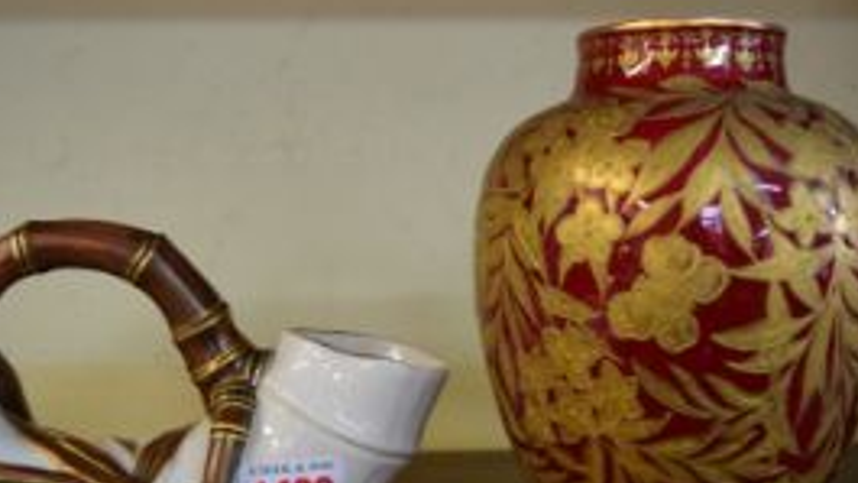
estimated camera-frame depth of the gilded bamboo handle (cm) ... 62.1
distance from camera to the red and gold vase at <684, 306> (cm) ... 57.2
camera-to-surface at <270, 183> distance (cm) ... 82.4
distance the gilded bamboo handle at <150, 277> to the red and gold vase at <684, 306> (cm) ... 16.4
